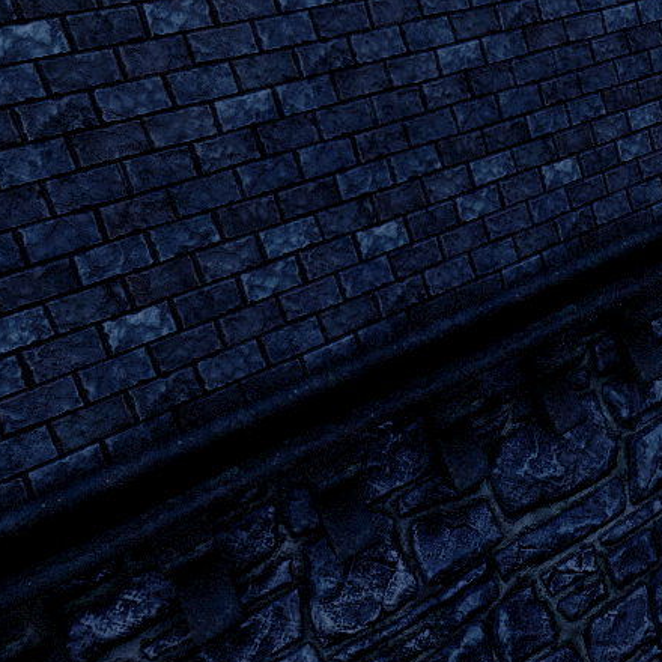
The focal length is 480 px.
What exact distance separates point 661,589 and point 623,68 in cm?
460

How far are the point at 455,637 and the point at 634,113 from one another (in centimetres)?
425

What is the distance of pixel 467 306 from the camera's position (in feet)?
10.5

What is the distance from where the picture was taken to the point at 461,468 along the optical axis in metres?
3.68

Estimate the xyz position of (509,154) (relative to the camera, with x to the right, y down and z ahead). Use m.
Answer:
(1.21, -1.21, 3.25)

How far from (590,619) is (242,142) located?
486 centimetres

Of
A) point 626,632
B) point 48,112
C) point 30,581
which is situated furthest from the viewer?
point 626,632

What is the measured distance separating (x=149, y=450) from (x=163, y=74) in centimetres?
198

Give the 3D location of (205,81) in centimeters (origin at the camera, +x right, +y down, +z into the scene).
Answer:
(-69, -136, 249)

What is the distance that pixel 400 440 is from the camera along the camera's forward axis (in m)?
3.68

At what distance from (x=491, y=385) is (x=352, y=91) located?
2.47 meters

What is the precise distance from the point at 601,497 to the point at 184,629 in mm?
3569

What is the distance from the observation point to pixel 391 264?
2989mm

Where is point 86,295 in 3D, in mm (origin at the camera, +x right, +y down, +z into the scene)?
(-1239, -184, 2369)

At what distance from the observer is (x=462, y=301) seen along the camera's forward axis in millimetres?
3198

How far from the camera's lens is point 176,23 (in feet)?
7.92

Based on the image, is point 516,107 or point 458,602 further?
point 458,602

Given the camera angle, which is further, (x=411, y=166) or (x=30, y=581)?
(x=411, y=166)

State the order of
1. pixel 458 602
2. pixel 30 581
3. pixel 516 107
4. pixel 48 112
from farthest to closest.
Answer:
pixel 458 602 → pixel 516 107 → pixel 30 581 → pixel 48 112

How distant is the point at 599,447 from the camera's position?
4417mm

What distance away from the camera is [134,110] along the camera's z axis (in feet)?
7.79

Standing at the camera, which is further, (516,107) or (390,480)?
(390,480)

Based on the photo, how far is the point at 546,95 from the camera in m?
3.34
